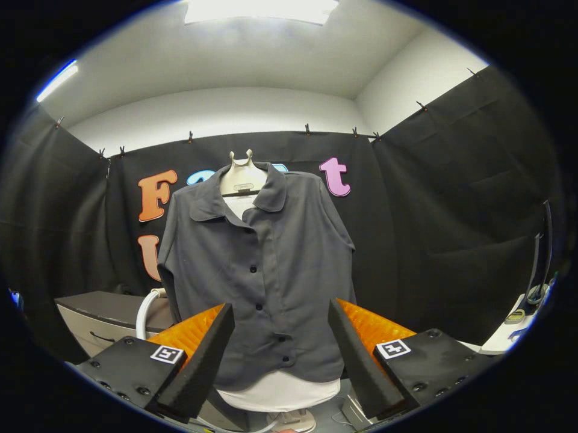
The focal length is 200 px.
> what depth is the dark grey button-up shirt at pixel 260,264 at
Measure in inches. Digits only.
16.4
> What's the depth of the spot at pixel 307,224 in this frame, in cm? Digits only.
46.7
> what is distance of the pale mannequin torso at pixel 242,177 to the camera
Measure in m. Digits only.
0.506
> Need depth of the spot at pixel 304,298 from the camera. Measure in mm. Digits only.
403
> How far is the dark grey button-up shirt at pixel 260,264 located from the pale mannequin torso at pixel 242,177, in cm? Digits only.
26.6
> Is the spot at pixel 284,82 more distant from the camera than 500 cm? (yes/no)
No.
